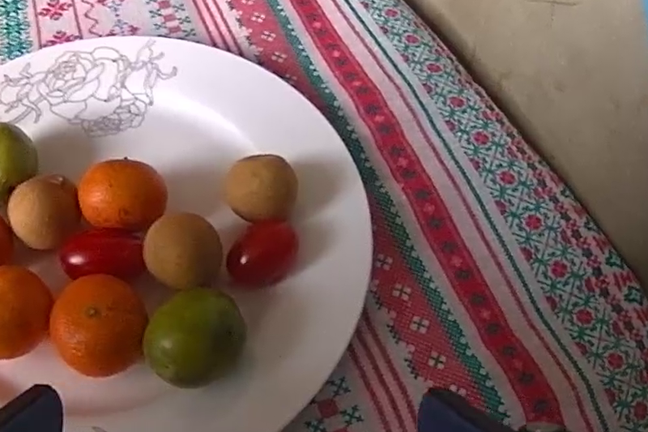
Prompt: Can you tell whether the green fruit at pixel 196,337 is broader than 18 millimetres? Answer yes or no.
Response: Yes.

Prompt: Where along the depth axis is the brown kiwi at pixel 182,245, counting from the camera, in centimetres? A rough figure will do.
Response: 20

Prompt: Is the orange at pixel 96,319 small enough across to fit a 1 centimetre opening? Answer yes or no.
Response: No.

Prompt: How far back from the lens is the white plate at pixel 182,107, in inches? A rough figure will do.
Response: 11

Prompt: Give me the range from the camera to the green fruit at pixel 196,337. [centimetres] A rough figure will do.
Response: 18

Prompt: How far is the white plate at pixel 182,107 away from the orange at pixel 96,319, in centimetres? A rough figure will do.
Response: 12

